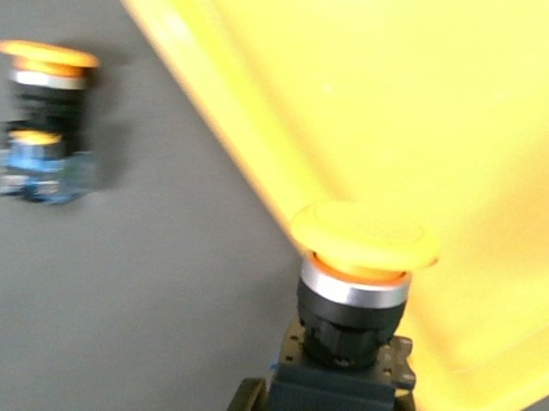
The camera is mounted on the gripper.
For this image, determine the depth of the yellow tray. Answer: 10.9 in
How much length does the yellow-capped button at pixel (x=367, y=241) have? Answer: 1.5 in
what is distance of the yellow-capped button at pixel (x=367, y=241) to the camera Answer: 4.8 in
